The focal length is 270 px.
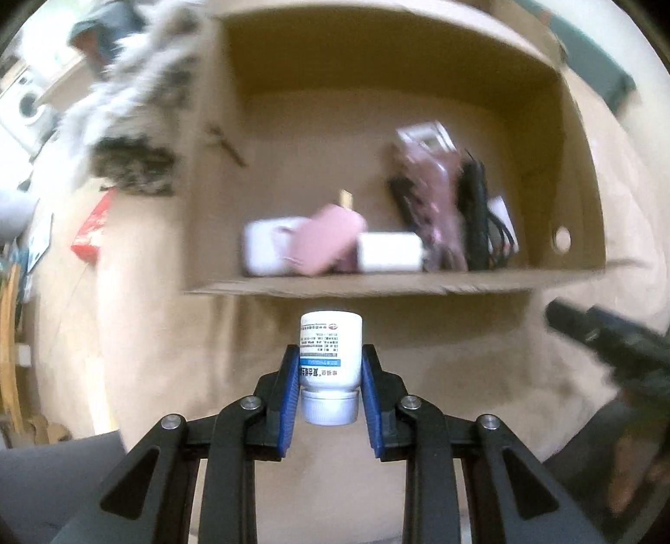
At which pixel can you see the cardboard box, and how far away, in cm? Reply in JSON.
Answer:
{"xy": [376, 286], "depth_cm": 12.2}

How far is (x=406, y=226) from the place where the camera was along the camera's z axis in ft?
0.692

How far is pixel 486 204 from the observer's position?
178 millimetres

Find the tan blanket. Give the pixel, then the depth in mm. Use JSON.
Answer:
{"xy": [160, 334], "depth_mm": 181}

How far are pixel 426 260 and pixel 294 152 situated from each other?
13.9cm

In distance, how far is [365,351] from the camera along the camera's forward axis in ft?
0.362

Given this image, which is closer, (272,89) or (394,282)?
(394,282)

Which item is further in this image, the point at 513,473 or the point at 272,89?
the point at 272,89

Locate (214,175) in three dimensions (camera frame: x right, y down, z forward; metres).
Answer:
(-0.071, -0.058, 0.140)

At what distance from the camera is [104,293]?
192 mm

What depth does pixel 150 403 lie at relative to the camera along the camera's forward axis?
16.1 cm

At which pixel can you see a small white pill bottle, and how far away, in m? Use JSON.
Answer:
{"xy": [331, 358], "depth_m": 0.098}

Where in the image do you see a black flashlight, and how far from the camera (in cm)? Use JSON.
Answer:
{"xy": [474, 221], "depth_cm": 18.0}

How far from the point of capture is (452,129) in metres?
0.214

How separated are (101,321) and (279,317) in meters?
0.187

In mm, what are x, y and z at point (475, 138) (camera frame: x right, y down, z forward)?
(140, -134, 215)

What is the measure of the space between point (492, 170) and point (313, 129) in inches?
6.87

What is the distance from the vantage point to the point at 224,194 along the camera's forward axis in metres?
0.157

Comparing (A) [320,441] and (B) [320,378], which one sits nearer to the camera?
(B) [320,378]

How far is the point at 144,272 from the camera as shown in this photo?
0.197 metres

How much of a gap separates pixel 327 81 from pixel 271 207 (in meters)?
0.128

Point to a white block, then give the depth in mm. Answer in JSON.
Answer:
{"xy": [389, 252], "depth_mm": 174}

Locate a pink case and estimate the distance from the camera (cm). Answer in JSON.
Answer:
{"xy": [333, 243], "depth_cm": 17.1}
